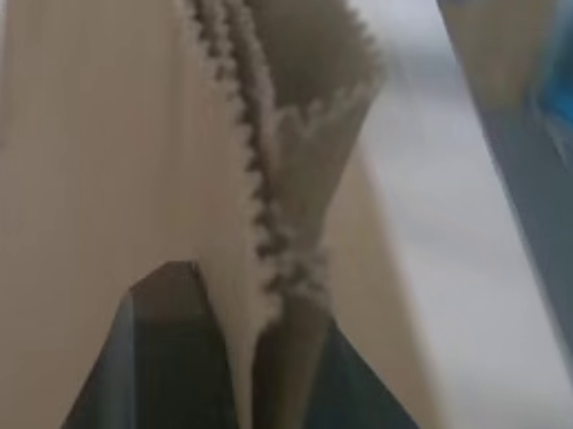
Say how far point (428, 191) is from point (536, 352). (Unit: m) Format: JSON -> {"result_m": 0.080}
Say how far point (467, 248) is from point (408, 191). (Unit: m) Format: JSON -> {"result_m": 0.034}
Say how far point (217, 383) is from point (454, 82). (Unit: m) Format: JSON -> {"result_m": 0.336}
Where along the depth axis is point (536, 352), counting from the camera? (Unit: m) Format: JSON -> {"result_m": 0.253}
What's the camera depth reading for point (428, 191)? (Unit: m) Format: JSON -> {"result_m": 0.315}
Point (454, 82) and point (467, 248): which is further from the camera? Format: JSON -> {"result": "point (454, 82)"}
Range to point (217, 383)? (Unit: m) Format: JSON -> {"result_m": 0.067}
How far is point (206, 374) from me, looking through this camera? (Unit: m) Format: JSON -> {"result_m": 0.068}
